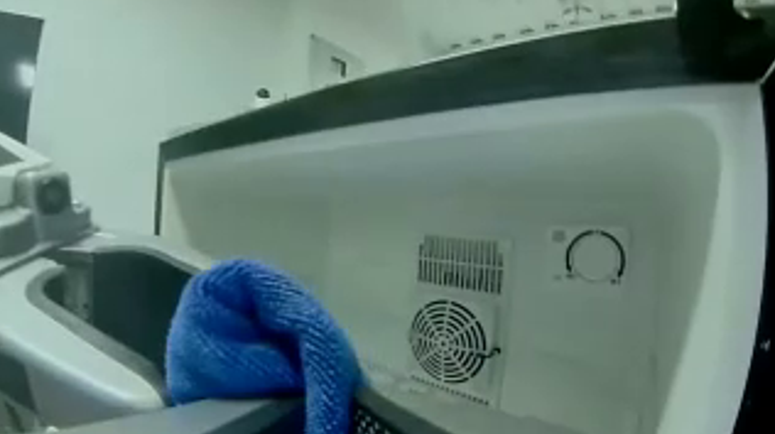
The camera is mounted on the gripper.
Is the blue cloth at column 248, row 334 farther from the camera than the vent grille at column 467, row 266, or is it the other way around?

the vent grille

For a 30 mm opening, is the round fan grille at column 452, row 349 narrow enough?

no

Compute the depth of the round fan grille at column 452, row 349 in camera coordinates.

about 327 mm

